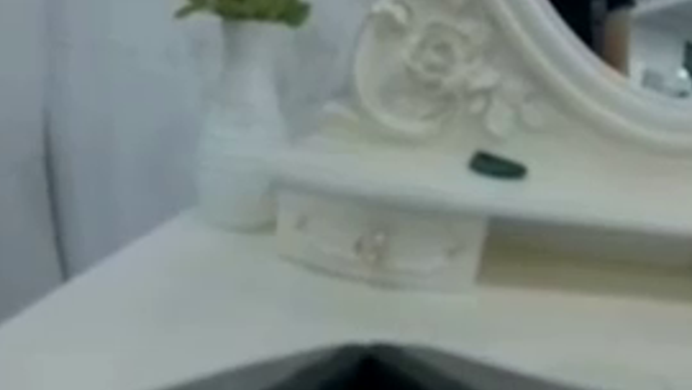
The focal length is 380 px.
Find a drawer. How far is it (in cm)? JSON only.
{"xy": [372, 245], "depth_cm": 28.9}
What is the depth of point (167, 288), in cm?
26.4
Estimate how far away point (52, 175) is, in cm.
54.9
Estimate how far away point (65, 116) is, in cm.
52.0
